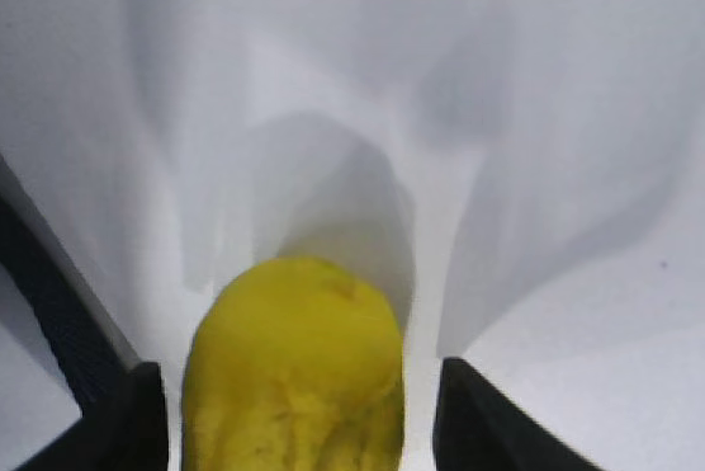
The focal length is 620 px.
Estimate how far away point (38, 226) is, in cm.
15.2
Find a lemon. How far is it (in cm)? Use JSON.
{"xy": [292, 406], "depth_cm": 10.2}
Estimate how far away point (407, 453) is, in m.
0.151
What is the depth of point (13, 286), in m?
0.161
